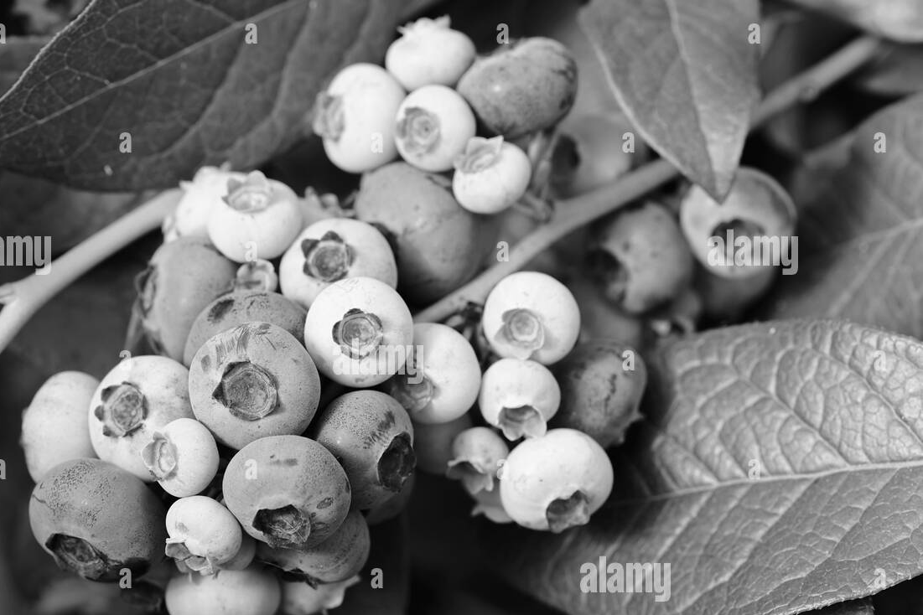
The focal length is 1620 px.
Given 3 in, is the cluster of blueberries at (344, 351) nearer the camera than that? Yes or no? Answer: No
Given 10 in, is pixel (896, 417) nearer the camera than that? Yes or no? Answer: Yes
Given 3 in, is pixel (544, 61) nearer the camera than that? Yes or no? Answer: No
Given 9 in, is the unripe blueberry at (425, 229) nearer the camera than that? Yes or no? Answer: Yes
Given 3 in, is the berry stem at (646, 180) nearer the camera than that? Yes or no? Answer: No
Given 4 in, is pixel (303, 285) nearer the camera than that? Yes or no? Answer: No
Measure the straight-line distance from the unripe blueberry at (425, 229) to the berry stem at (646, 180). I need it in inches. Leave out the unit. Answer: 1.1
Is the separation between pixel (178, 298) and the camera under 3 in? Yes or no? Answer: No
